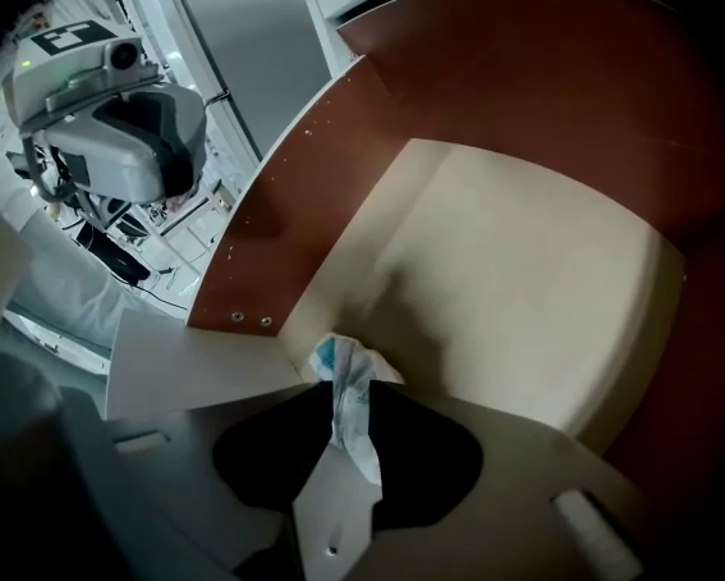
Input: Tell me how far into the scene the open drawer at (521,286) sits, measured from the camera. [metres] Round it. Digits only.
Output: 0.11
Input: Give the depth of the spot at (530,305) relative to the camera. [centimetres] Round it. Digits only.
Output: 10
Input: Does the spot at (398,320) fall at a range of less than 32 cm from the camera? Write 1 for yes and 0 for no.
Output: 1
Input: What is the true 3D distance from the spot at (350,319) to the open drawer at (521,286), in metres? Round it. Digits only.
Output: 0.13
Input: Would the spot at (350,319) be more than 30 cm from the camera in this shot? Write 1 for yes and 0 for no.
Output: 0
